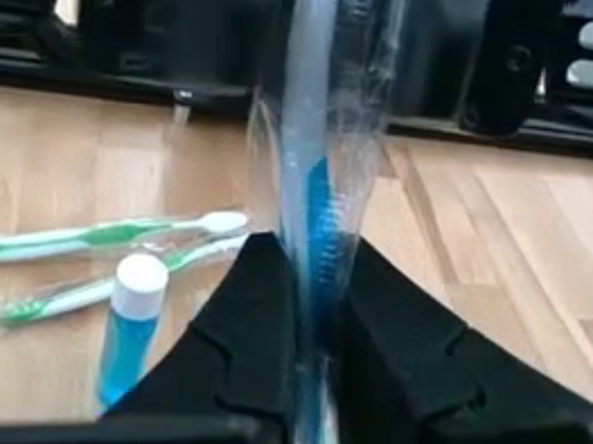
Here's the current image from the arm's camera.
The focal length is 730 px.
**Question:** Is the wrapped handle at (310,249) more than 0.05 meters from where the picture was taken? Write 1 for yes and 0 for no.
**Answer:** 1

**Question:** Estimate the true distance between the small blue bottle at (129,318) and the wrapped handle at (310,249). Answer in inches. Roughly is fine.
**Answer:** It's about 10 inches.

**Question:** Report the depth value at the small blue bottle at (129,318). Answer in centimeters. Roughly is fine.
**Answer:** Looks like 33 centimeters.

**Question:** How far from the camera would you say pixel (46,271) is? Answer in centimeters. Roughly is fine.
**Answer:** Approximately 42 centimeters.

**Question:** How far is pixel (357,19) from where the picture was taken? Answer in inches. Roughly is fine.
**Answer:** That's 4 inches.

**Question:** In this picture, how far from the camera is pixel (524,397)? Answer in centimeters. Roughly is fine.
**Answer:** About 7 centimeters.

